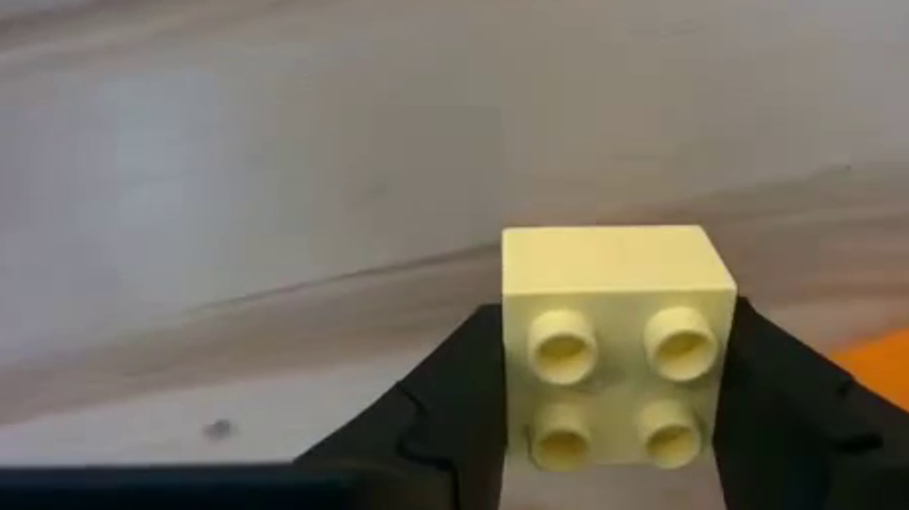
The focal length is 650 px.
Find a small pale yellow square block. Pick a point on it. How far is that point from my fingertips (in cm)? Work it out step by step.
Where the fingertips would meet: pixel (597, 328), depth ≈ 11.0 cm
Small pale yellow square block: pixel (618, 291), depth ≈ 8.5 cm
Forward = object depth − fingertip depth = 8.5 − 11.0 = -2.5 cm
Right of the fingertips ≈ 0.1 cm
Down from the fingertips ≈ -0.9 cm
Straight-line distance = √(forward² + right² + down²) = √((-2.5)² + 0.1² + (-0.9)²) = 2.7 cm
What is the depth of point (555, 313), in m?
0.09
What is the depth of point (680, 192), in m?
0.12
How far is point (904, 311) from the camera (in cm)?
12.9
